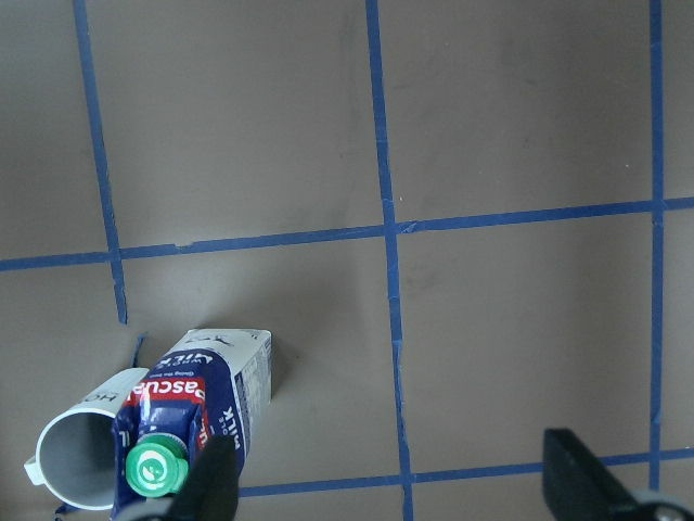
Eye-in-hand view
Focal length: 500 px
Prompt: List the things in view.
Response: A carton with a green cap, a white cup, blue tape lines on a grey surface and dark gripper fingers are in view.

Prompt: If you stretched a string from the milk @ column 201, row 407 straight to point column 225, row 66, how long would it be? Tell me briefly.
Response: The milk @ column 201, row 407 and point column 225, row 66 are 0.282m apart.

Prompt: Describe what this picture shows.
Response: A blue and white carton with a green cap and a white cup lie next to each other on a grey surface marked with a grid of blue tape, with dark gripper fingers at the bottom edge.

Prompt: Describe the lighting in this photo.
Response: Dim and fairly even, with soft shadows.

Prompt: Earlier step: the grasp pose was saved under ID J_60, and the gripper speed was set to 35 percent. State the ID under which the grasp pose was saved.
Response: The grasp pose was saved under ID J_60.

